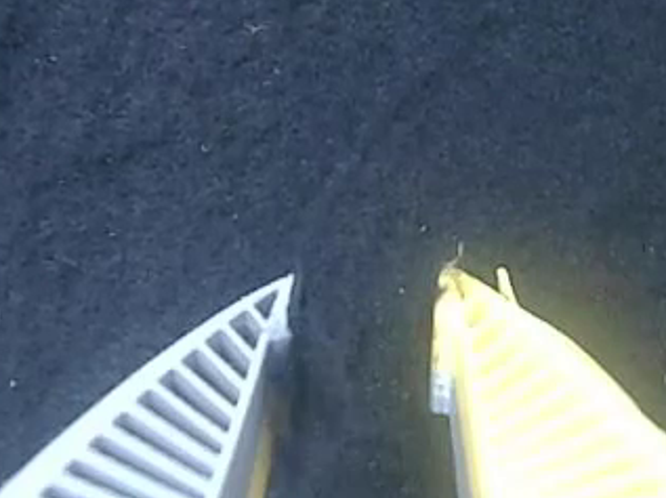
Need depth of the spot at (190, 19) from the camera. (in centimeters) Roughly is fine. roughly 20 cm
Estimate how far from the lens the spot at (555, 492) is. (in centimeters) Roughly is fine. roughly 9 cm
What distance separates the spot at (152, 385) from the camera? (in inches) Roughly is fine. roughly 4 in
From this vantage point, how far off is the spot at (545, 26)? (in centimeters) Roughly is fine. roughly 21 cm
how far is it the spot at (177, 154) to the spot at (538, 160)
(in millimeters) roughly 73 mm
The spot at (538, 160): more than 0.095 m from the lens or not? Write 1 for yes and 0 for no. 1
